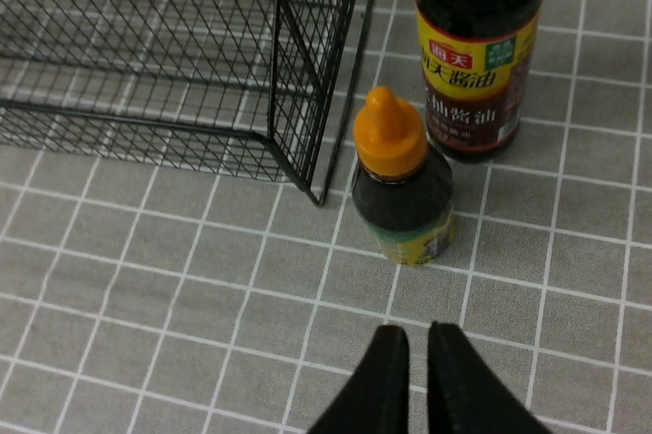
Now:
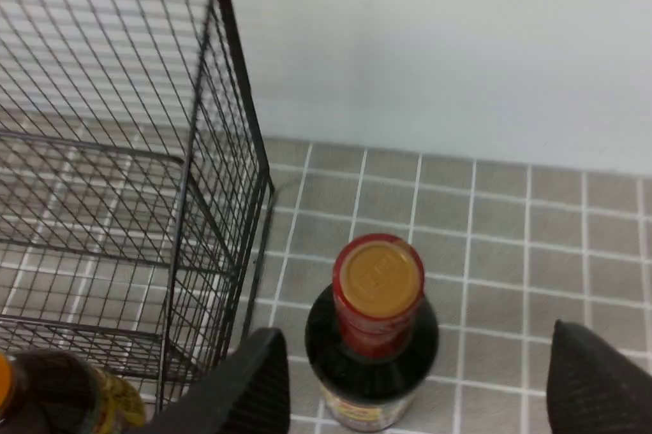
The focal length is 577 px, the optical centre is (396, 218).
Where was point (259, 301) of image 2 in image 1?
[368, 52]
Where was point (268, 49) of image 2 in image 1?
out of view
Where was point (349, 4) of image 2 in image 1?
out of view
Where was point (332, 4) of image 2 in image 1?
out of view
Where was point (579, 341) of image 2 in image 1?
on the gripper
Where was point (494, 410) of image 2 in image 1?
[603, 151]
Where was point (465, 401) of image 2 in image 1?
[572, 141]
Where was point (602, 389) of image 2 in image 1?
on the gripper
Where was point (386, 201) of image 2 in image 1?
out of view
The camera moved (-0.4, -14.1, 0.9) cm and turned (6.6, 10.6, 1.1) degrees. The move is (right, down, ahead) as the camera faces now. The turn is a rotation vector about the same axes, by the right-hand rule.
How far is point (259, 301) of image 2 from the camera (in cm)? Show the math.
In image 1: (368, 52)
Lens distortion: small
Corrected for the turn = (368, 52) rotated by (-6.6, -10.6, -1.1) degrees = (258, 120)
Shift in y = 120 − 301 = -181 px
Pixels from centre = 120 − 218 = -98 px
Depth = (focal length × move down − pixels from centre × move ahead) / shift = (577 × (-14.1) − (-98) × 0.9) / (-181) = (-8135.7 − (-88.2)) / (-181) = -8047.5 / (-181) = 44.5 cm
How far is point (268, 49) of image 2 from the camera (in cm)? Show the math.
In image 1: out of view, so can't triangulate
Estimated depth ≈ 41.3 cm
